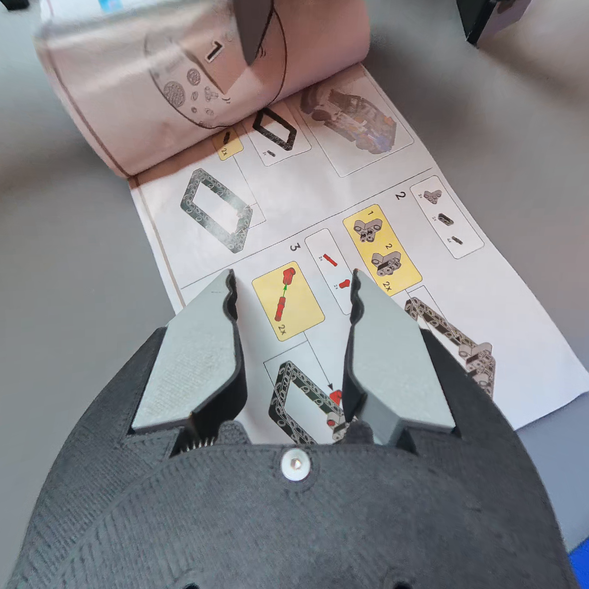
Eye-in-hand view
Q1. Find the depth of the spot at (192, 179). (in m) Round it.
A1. 0.18 m

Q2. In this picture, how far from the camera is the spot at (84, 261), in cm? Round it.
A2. 17 cm

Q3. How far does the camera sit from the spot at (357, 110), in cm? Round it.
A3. 18 cm

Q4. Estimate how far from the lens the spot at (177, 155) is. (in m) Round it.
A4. 0.18 m

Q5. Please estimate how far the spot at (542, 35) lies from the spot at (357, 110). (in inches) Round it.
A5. 6 in

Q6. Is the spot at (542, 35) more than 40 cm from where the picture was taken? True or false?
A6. false

